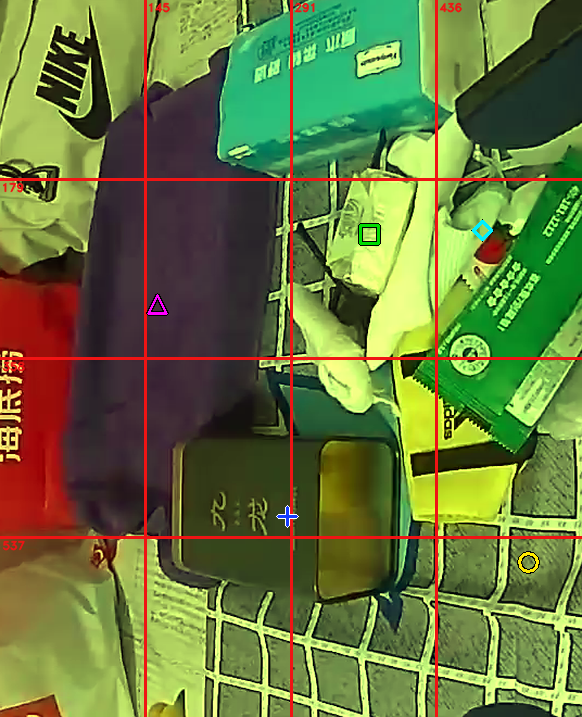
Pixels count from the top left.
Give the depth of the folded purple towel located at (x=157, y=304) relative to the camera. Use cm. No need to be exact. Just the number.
53
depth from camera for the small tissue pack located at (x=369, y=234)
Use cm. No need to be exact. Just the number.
29
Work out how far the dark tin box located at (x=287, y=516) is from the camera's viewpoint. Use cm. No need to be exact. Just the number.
31
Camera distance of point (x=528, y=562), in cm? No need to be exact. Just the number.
28
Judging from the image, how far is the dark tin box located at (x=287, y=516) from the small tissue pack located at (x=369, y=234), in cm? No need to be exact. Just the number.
14
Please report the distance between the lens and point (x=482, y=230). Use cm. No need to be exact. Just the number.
27
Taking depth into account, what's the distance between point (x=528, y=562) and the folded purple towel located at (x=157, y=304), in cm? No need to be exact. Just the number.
36
